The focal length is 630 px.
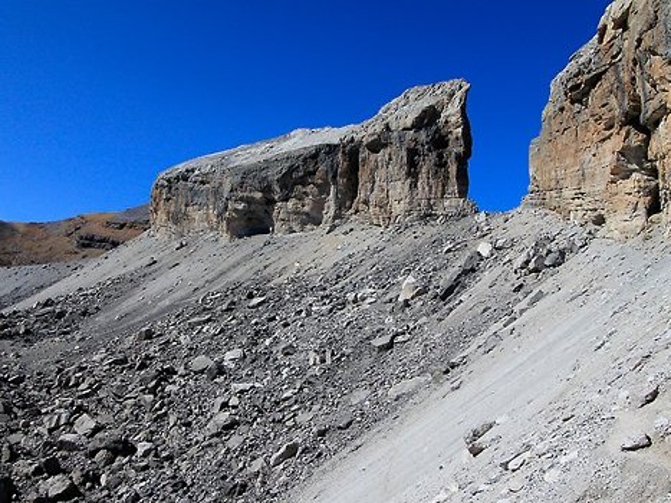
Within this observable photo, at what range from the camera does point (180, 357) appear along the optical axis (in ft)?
75.0

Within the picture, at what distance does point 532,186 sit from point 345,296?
814cm

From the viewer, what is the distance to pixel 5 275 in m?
65.7

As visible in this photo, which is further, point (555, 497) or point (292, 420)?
point (292, 420)

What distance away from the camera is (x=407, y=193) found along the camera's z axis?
30911 millimetres

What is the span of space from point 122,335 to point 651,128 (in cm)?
2347

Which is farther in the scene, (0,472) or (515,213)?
(515,213)

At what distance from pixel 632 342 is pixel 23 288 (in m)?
57.4

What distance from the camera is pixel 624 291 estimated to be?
44.4 ft

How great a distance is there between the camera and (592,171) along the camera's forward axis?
60.9 feet

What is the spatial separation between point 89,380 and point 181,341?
360 centimetres

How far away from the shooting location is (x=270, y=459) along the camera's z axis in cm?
1453

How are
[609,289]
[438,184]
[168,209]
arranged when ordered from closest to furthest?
[609,289]
[438,184]
[168,209]

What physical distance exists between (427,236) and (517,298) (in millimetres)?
10347

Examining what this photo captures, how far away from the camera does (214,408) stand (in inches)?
699

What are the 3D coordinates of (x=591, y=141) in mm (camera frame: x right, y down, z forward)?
(7643, -3284, 18584)

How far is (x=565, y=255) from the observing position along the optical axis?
17972 millimetres

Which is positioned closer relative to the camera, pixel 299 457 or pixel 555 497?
pixel 555 497

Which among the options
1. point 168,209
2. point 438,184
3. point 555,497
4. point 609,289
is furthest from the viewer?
point 168,209

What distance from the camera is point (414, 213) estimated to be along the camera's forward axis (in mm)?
30340

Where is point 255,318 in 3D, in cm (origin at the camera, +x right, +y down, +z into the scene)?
(-318, 265, 2501)

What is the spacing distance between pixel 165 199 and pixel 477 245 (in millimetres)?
33994

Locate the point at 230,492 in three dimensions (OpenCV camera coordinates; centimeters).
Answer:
(-228, 525, 1380)
